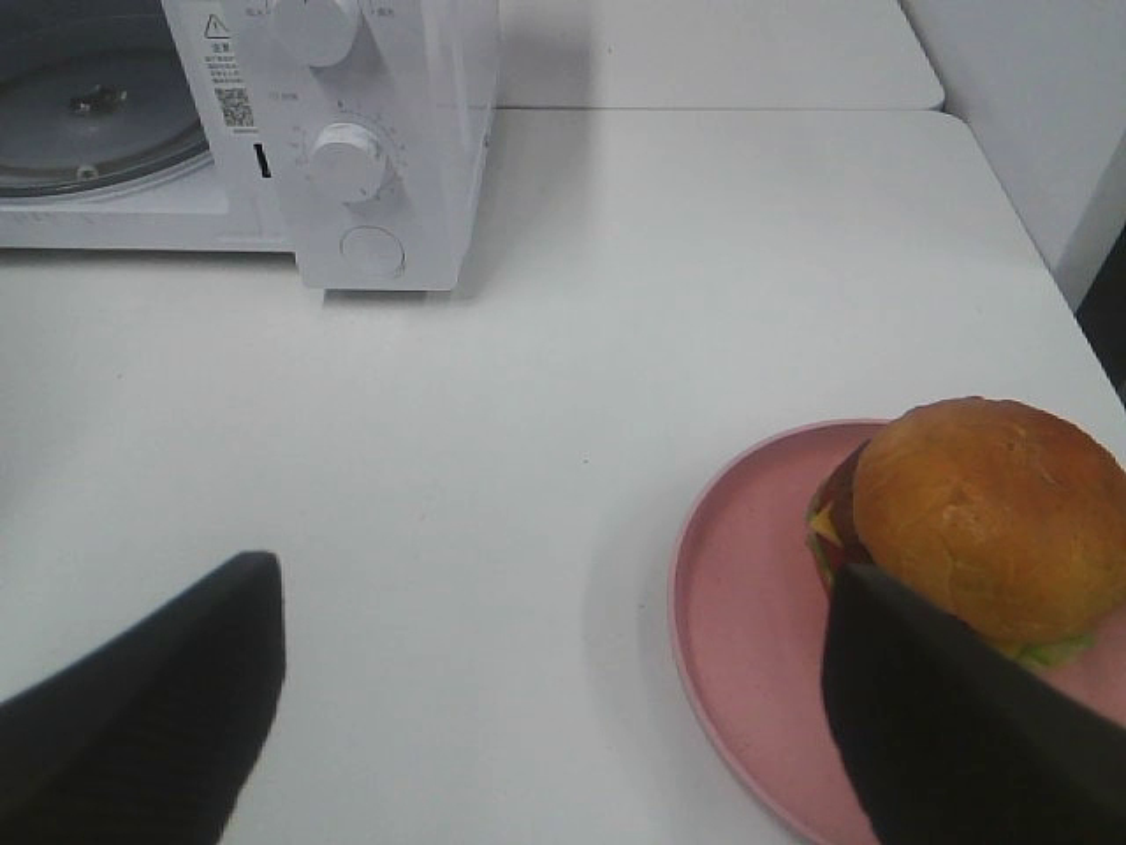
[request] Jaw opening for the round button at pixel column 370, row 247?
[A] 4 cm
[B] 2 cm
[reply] A
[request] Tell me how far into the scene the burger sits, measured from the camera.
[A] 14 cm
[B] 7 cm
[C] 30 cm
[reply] C
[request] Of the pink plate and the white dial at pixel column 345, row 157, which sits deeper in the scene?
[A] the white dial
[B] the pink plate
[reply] A
